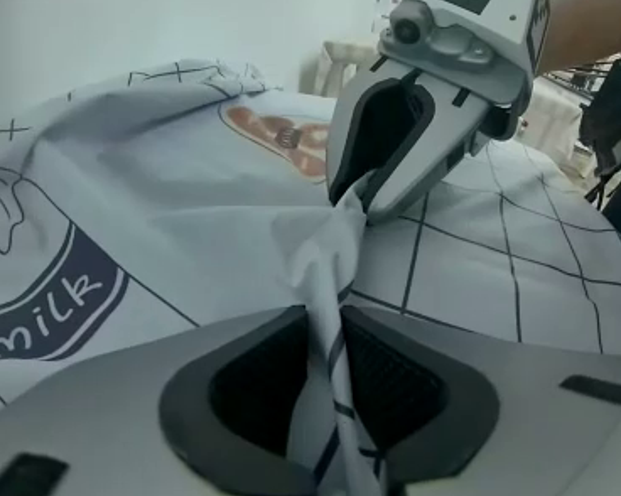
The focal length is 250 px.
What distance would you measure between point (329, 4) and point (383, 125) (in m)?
1.121

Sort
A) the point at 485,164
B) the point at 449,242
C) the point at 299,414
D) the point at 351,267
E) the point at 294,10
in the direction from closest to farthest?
the point at 299,414, the point at 351,267, the point at 449,242, the point at 485,164, the point at 294,10

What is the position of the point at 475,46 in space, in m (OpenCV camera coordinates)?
(0.091, -0.103, 0.094)

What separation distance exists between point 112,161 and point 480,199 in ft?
1.015

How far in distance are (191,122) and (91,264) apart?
166mm

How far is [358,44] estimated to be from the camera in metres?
0.700

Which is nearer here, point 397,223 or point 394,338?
point 394,338

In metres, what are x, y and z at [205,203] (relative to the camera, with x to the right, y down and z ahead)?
(-0.069, -0.027, 0.159)

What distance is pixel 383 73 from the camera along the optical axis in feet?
0.457

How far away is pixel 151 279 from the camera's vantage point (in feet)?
0.394

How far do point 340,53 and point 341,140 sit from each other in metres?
0.856

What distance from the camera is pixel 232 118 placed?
233 mm

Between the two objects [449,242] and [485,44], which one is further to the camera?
[449,242]

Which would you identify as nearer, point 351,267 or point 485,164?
point 351,267

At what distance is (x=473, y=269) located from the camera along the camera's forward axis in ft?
0.498

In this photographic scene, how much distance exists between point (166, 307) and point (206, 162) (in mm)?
118

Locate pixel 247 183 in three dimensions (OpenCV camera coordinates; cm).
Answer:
(-4.6, -4.5, 17.6)

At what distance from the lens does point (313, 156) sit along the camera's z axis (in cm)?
21.4

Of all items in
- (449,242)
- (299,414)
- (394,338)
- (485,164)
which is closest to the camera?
(394,338)

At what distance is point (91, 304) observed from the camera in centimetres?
10.3

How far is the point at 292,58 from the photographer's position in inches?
27.04

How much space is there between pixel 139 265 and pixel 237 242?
2.13 inches

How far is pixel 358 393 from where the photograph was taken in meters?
0.100
